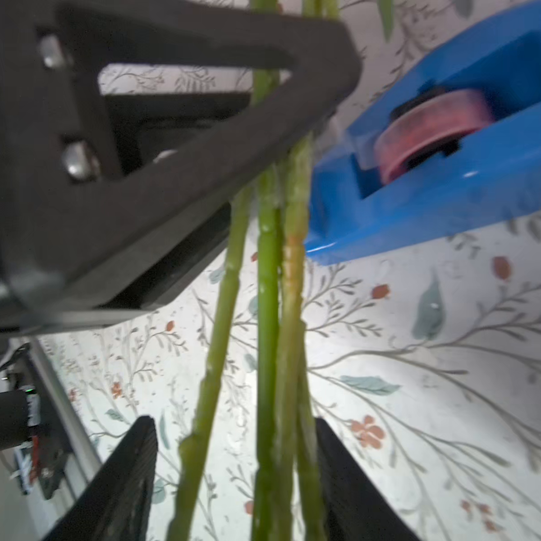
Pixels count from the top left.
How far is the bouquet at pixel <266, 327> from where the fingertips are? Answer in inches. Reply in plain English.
The Euclidean distance from the gripper fingertips to the bouquet at pixel <266, 327> is 1.5in.
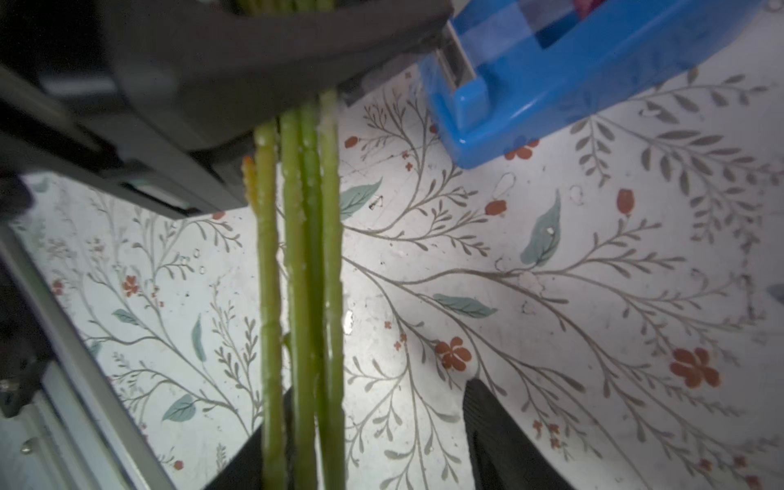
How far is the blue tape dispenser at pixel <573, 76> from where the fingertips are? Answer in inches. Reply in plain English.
The Euclidean distance from the gripper fingertips to the blue tape dispenser at pixel <573, 76> is 4.6in.
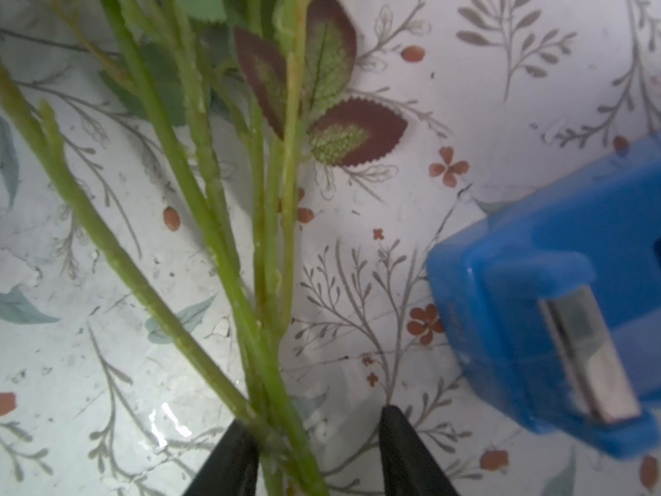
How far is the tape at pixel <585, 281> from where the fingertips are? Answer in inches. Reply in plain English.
The Euclidean distance from the gripper fingertips to the tape at pixel <585, 281> is 3.1in.
